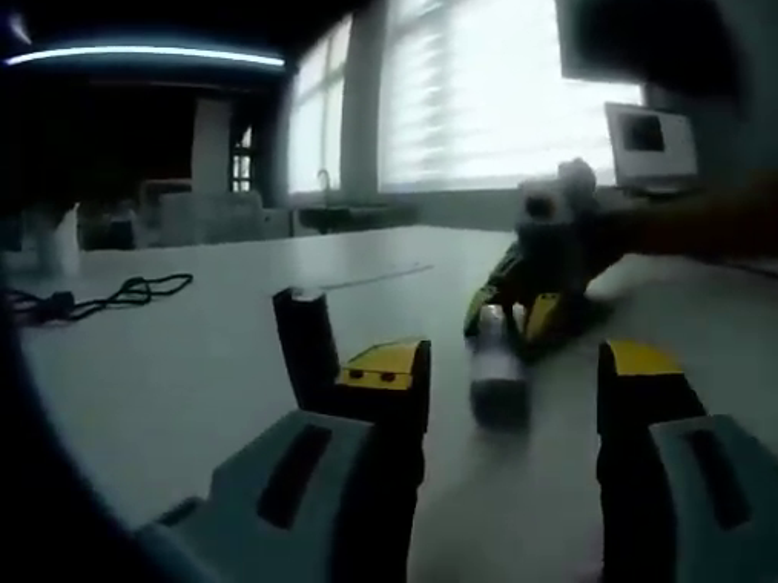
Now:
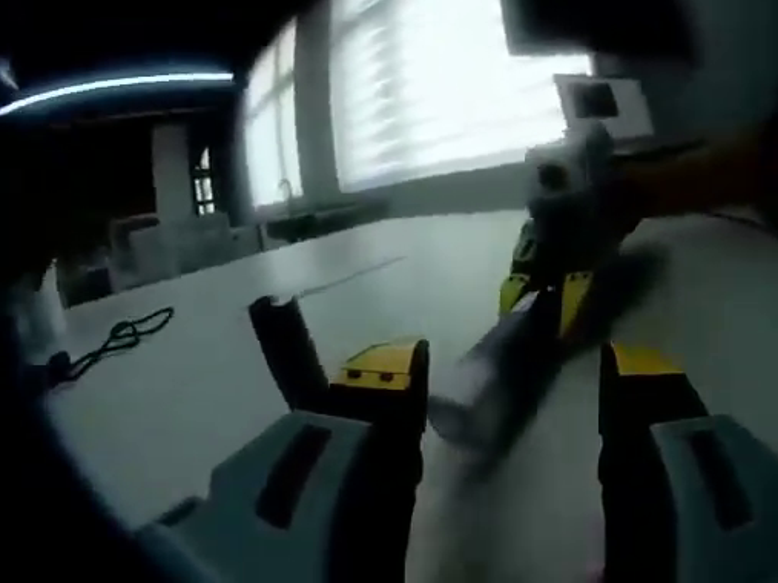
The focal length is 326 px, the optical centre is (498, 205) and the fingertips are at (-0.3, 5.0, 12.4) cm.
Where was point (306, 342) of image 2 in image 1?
[328, 342]
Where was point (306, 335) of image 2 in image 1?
[329, 334]
